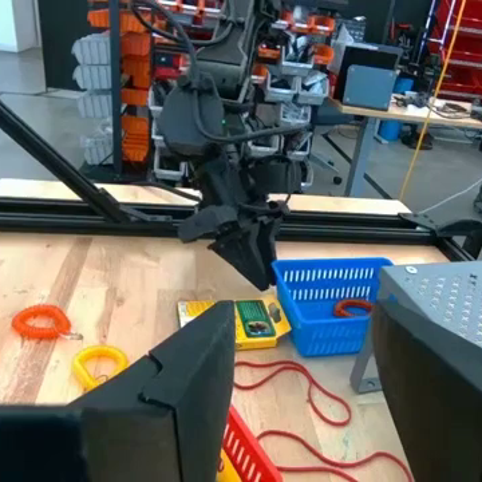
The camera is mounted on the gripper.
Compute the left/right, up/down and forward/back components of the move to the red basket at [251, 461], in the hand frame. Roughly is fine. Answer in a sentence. In the tool frame, the red basket at [251, 461] is offset from the fingertips by 2 centimetres to the left, 18 centimetres down and 12 centimetres forward.
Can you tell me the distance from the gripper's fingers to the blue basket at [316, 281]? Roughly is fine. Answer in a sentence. Measured at the fingertips, my distance to the blue basket at [316, 281] is 42 centimetres.
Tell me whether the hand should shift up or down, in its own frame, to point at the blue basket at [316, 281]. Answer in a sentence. For pointing at the blue basket at [316, 281], the required vertical shift in the gripper's own frame is down.
